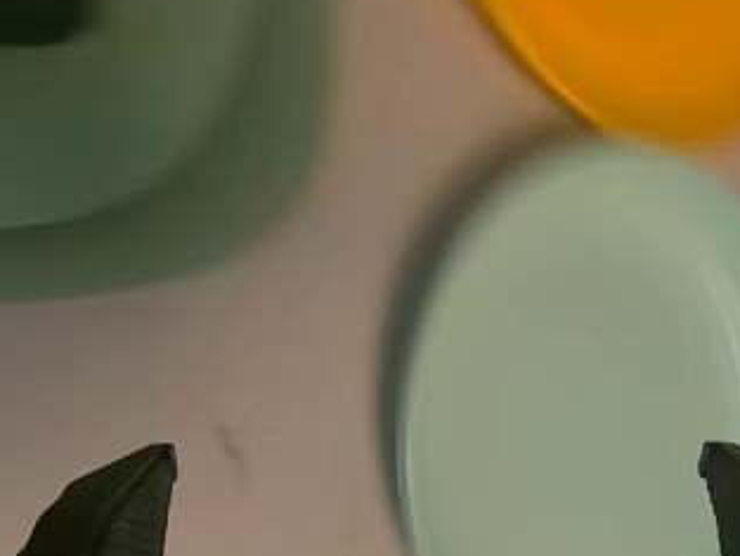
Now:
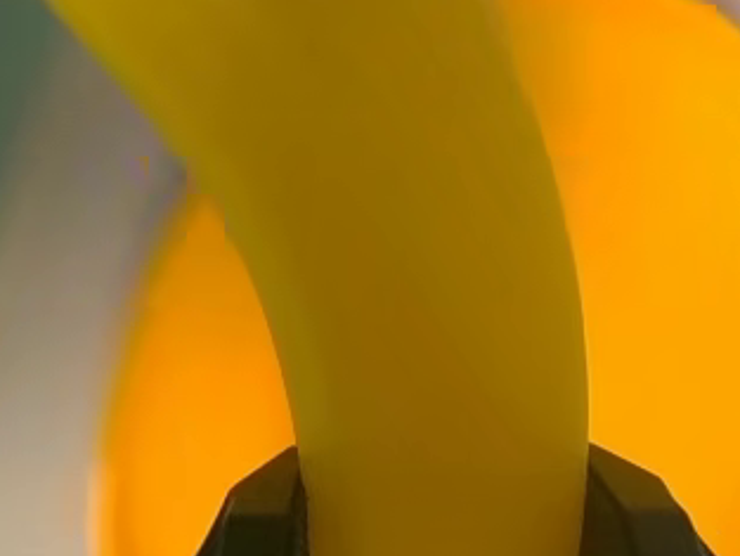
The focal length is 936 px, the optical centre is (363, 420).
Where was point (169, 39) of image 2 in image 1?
out of view
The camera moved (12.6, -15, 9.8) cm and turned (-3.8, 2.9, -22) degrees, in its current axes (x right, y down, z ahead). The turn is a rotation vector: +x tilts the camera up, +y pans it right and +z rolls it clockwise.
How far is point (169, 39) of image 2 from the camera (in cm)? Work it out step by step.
In image 1: out of view, so can't triangulate
Depth by eye ≈ 9.1 cm
